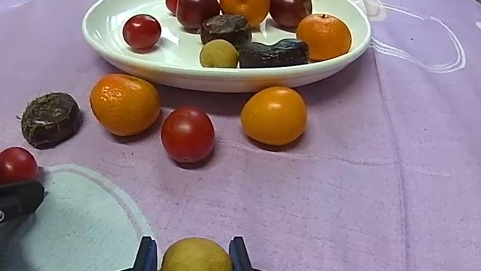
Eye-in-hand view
### Please report the distance between the lens and the purple cloth.
15.2 cm

### So which is further, the red tomato seen at (186, 130) or the white plate?
The white plate

### What's the actual width across the red tomato seen at (186, 130)?
2.9 cm

